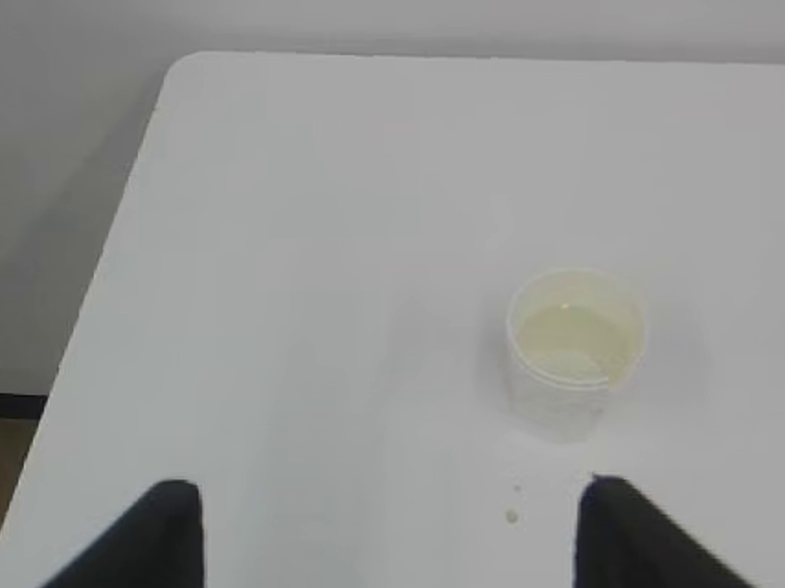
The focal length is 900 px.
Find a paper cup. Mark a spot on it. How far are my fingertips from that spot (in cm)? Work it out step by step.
Where the fingertips would meet: pixel (390, 546), depth ≈ 12.0 cm
Paper cup: pixel (576, 324), depth ≈ 51.4 cm
Ahead = object depth - fingertip depth = 51.4 - 12.0 = 39.4 cm
Right of the fingertips ≈ 11.3 cm
Down from the fingertips ≈ -2.3 cm
Straight-line distance = sqrt(ahead^2 + right^2 + down^2) = sqrt(39.4^2 + 11.3^2 + (-2.3)^2) = 41.1 cm
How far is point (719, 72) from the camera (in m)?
0.695
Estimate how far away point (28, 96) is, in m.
0.852
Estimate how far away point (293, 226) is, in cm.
63.8
